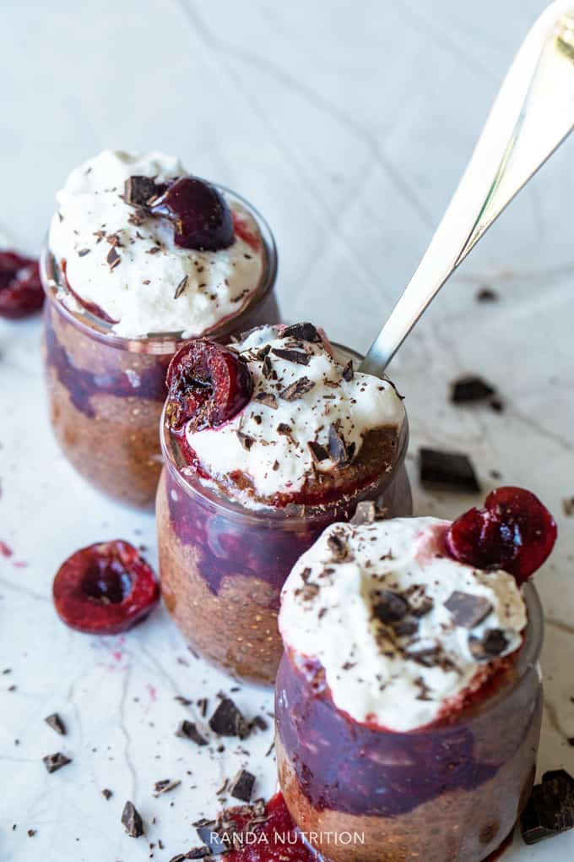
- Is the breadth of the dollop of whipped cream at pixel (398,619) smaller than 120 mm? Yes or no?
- yes
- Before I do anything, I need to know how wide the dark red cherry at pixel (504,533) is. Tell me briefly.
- Just about 26 mm.
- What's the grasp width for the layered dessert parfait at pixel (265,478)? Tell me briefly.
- Something like 65 mm.
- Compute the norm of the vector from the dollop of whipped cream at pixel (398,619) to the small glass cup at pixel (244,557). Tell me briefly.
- It's about 59 mm.
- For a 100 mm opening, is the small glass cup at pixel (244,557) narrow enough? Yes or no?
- yes
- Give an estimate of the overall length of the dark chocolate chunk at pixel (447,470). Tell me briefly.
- It comes to about 20 mm.
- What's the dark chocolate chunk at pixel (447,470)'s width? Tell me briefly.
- About 11 mm.
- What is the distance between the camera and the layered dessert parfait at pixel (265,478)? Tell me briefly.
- 431 mm from the camera.
